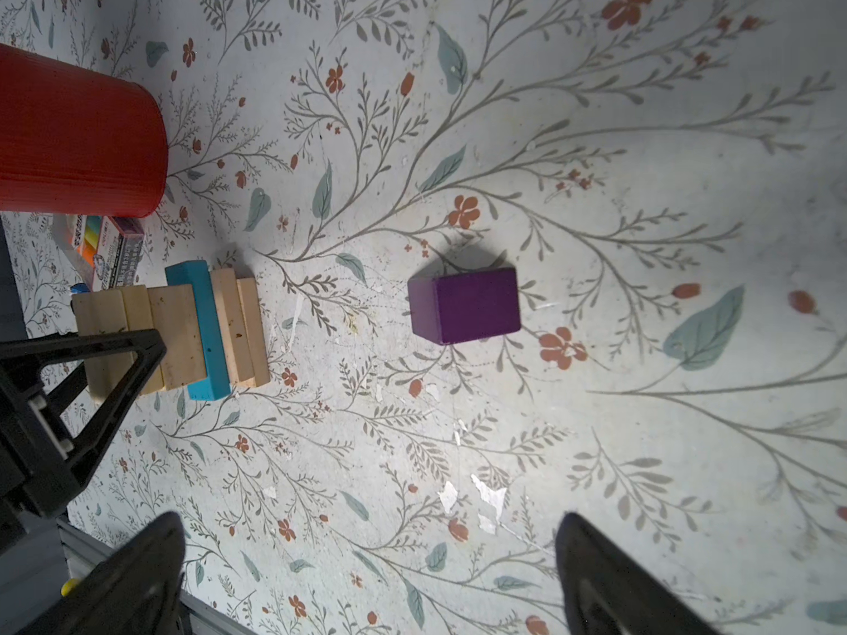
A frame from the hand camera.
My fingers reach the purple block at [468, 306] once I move 4.7 centimeters right, 1.5 centimeters up and 9.5 centimeters forward.
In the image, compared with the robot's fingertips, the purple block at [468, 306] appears higher.
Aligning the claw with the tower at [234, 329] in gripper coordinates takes 9.2 centimeters left and 3.6 centimeters down.
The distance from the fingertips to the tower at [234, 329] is 19.6 centimeters.
